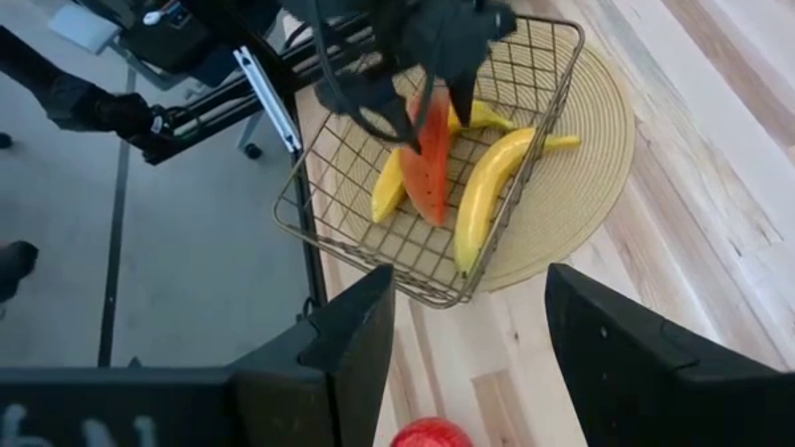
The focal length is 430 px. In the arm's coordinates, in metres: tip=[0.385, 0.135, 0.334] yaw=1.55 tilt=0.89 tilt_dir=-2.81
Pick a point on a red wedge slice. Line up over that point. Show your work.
Red wedge slice: pixel (431, 158)
Spot straight below the gripper: (590, 383)
Offset right in the picture ≈ -0.119 m
Offset up in the picture ≈ 0.219 m
Picture right, in the arm's axes = (cos(yaw), sin(yaw)) = (cos(1.55), sin(1.55)) = (0.021, 1.000)
Picture up, in the arm's axes = (-sin(yaw), cos(yaw)) = (-1.000, 0.021)
Move = offset right * picture right + offset up * picture up = -0.119 * (0.021, 1.000) + 0.219 * (-1.000, 0.021) = (-0.221, -0.114) m
Goal = tip + move = (0.385, 0.135) + (-0.221, -0.114) = (0.164, 0.021) m
Length of the move = sqrt((-0.221)^2 + (-0.114)^2) = 0.249 m
Lined up to begin with (within 0.02 m)? 0.249 >= 0.02, so no
